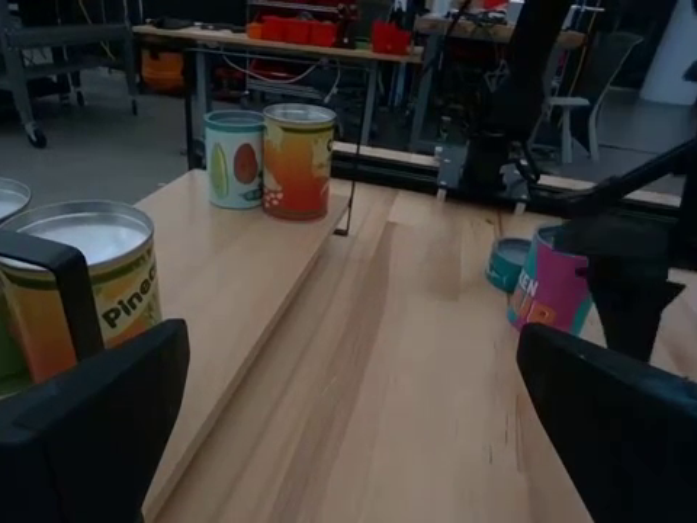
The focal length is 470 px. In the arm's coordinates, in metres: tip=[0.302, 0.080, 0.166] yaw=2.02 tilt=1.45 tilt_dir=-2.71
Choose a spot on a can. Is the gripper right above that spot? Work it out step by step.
Can: pixel (298, 124)
Spot straight below the gripper: below the picture
Offset right in the picture ≈ -0.030 m
Offset up in the picture ≈ 0.336 m
Picture right, in the arm's axes = (cos(yaw), sin(yaw)) = (cos(2.02), sin(2.02)) = (-0.434, 0.901)
Picture up, in the arm's axes = (-sin(yaw), cos(yaw)) = (-0.901, -0.434)
Move = offset right × picture right + offset up × picture up = -0.030 × (-0.434, 0.901) + 0.336 × (-0.901, -0.434) = (-0.290, -0.173) m
New position = tip + move = (0.302, 0.080) + (-0.290, -0.173) = (0.012, -0.093) m
Length of the move = √((-0.290)² + (-0.173)²) = 0.338 m
Lined up (within 0.02 m)? 0.338 ≥ 0.02, so no
